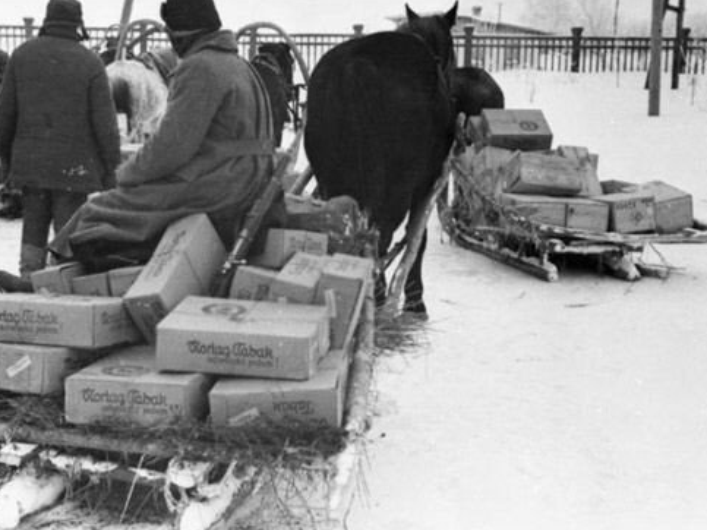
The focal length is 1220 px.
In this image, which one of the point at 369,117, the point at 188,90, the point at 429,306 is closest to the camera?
the point at 188,90

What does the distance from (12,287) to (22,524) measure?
4.22 ft

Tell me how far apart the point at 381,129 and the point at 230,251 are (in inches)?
87.3

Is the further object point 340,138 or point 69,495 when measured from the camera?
point 340,138

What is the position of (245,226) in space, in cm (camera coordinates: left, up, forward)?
(43, 15, 483)

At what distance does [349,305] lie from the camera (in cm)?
445

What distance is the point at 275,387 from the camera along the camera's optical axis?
3.88 meters

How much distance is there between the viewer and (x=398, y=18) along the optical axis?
27.1 metres

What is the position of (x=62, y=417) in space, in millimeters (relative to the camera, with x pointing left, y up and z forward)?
(969, -509, 4021)

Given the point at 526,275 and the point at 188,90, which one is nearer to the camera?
the point at 188,90

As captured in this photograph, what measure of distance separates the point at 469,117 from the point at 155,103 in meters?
3.38

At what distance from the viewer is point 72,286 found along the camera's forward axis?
471 cm

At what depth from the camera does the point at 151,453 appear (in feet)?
12.5

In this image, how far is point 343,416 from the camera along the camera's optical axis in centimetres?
402

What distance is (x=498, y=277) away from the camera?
9505 mm

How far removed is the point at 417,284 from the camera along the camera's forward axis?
7675 mm

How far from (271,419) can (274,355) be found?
8.2 inches

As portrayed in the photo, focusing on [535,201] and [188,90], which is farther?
[535,201]

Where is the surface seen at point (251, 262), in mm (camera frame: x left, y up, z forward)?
(412, 9, 4890)

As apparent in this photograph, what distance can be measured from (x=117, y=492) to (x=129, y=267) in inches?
36.4

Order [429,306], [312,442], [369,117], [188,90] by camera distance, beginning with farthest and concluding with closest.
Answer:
[429,306], [369,117], [188,90], [312,442]

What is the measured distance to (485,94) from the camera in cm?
1091

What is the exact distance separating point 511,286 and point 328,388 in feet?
17.9
